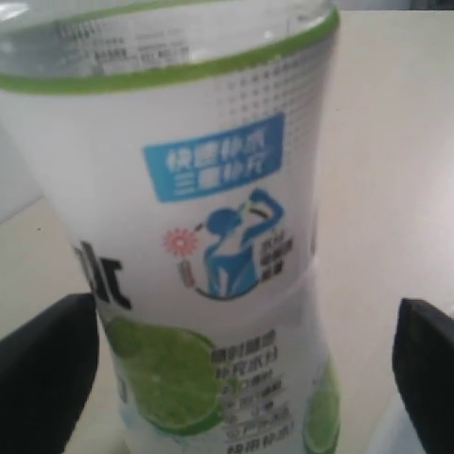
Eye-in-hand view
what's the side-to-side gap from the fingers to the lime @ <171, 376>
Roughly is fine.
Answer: Left 0.02m
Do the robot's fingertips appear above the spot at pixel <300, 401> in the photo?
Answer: Yes
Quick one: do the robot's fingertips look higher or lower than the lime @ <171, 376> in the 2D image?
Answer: Higher
